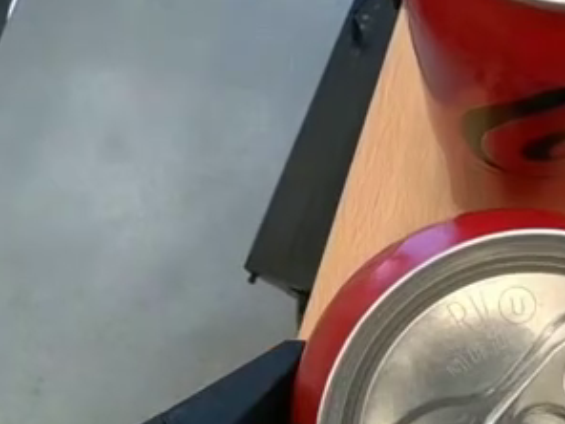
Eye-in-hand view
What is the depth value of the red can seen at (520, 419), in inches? approx. 2.8 in
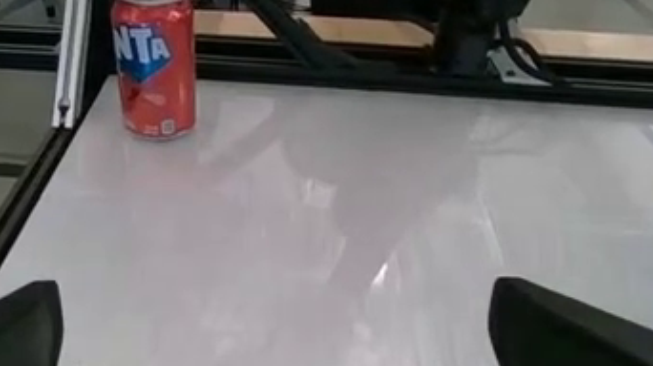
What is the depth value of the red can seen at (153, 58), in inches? approx. 18.7 in
